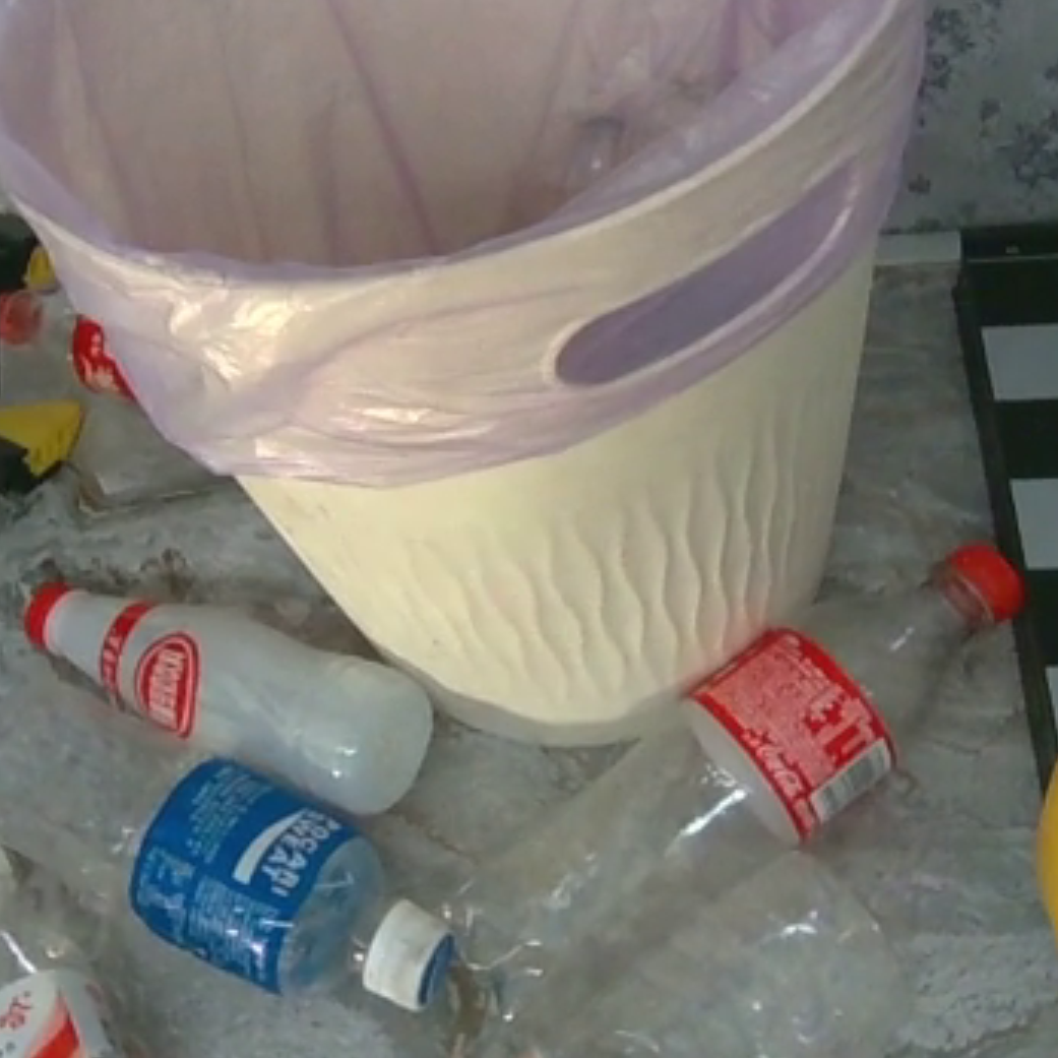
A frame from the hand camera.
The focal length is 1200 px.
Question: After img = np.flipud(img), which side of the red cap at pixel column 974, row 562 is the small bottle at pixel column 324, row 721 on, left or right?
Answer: left

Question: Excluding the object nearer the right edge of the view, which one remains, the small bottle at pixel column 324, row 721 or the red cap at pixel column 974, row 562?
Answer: the small bottle

